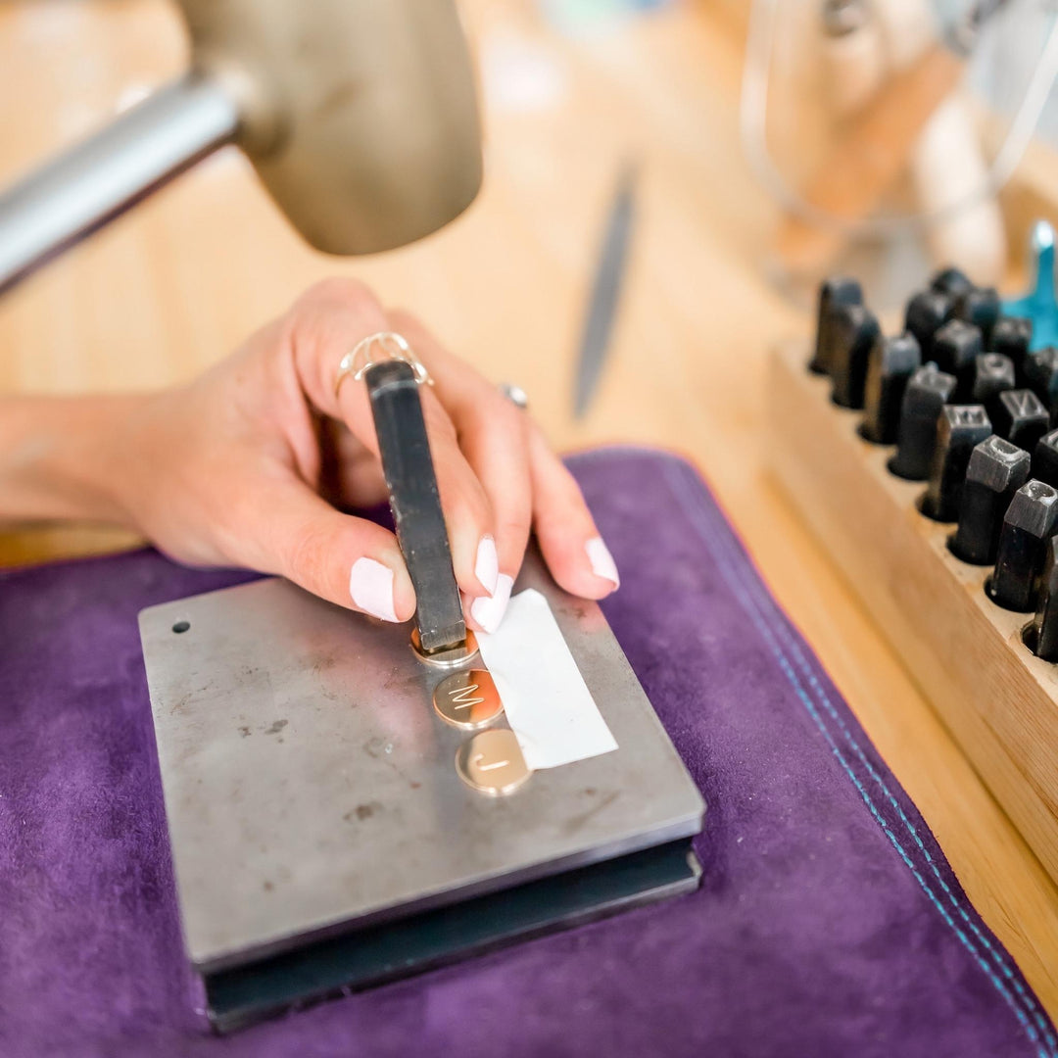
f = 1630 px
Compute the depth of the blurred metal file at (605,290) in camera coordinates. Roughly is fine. 0.51 m
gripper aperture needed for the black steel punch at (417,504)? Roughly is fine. 0.01 m
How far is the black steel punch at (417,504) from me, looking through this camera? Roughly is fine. 0.30 m
